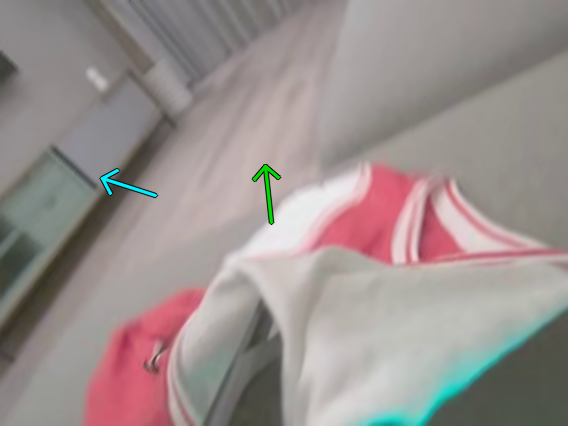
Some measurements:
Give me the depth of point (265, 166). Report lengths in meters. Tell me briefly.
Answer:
Roughly 1.66 metres.
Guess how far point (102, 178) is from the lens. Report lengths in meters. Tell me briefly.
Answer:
Approximately 2.56 metres.
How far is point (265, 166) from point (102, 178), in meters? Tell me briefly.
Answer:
Best guess: 1.31 metres.
